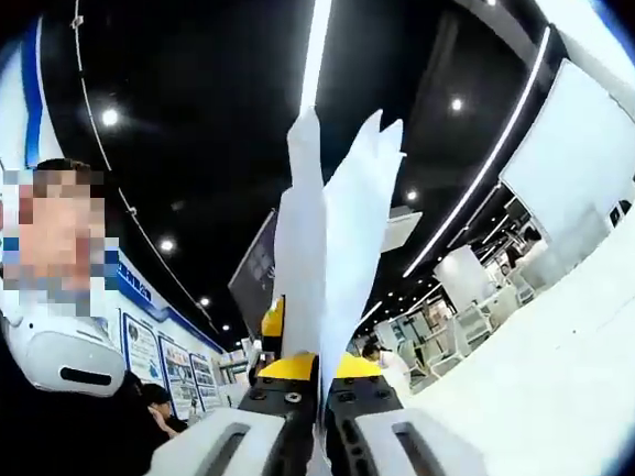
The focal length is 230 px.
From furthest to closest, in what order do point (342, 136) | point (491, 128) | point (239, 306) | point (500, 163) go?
point (500, 163) → point (491, 128) → point (342, 136) → point (239, 306)

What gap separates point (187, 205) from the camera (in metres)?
2.34

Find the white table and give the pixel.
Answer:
(584, 356)

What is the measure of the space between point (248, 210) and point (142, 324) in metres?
1.84

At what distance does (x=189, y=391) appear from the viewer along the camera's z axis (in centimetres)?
217.5

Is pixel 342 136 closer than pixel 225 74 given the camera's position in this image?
No

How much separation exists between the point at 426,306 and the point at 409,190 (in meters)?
3.36

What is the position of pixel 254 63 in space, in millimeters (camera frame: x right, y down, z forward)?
(-539, -1515, 1519)

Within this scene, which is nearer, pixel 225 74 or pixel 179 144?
pixel 225 74

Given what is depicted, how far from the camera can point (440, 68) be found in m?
1.89

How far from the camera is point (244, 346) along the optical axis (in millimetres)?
4390

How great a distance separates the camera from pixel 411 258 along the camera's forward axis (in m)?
5.03

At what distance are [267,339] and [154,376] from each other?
7.971ft

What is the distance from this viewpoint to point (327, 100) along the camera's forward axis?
2.02 m

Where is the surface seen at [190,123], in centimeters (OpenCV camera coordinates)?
(-116.5, -107.3, 172.0)

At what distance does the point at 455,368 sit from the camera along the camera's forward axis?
1.937 feet

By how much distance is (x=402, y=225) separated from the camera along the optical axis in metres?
3.40

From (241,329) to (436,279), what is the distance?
5.06 metres
